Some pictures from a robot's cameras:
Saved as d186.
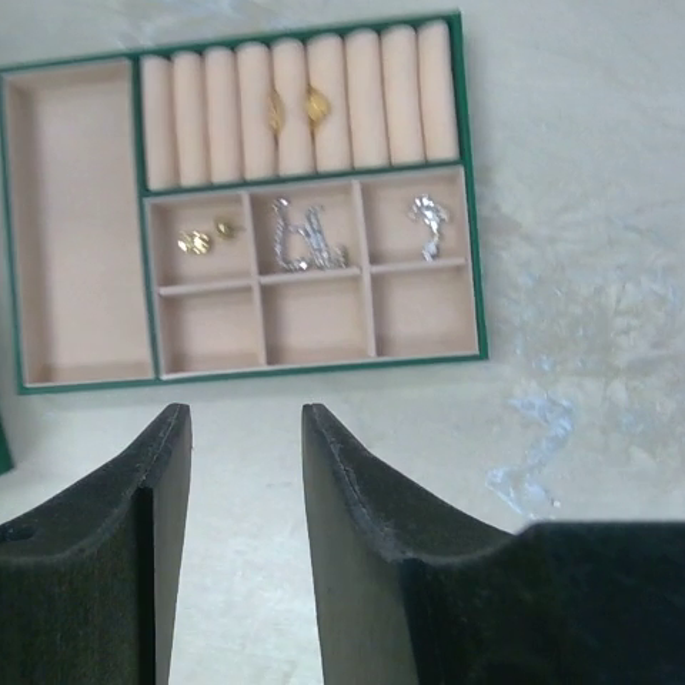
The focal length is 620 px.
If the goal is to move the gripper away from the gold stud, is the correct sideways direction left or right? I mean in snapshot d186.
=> Right.
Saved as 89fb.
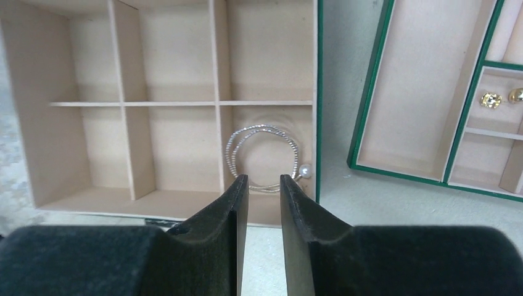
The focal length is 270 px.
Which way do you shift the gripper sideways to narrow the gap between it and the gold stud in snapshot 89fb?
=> Right.
